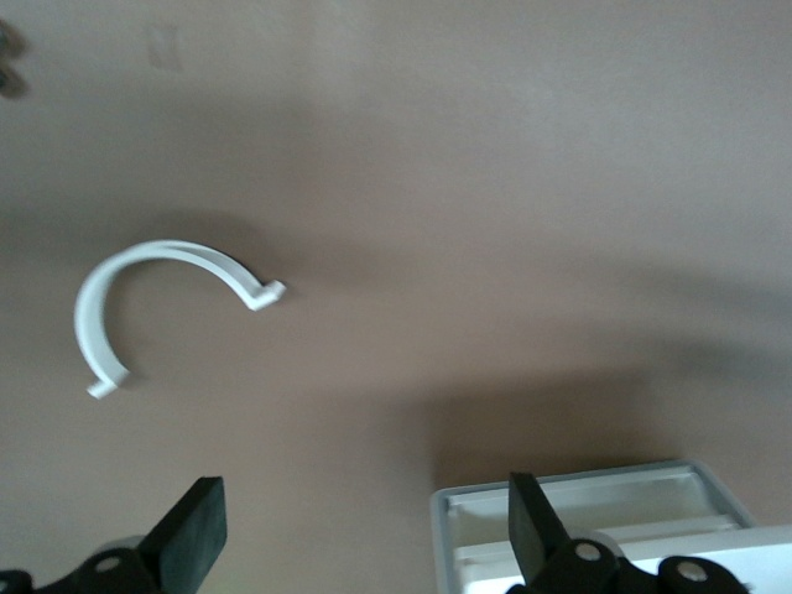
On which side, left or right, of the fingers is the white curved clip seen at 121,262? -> left
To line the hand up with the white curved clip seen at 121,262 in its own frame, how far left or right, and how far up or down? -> 21.5 cm to the left; 7.4 cm up
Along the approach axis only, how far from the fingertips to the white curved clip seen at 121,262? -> approx. 22.7 cm
